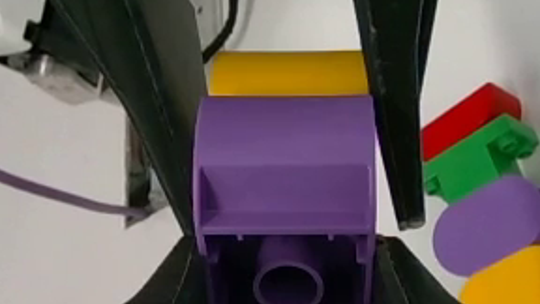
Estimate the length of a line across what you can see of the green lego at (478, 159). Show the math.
Actual span: about 2.5 cm
Edge pixels: (466, 138), (491, 180)
Apparent span = sqrt((491 - 466)^2 + (180 - 138)^2) = 49 px
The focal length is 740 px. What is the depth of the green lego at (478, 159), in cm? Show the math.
Distance from the camera = focal length * actual span / apparent span = 740 * 2.5 / 49 = 37.8 cm
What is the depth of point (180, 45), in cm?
16.2
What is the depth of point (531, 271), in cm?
33.7
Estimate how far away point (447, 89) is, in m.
0.437
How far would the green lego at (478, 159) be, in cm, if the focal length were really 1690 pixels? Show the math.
Distance from the camera = focal length * actual span / apparent span = 1690 * 2.5 / 49 = 86.2 cm
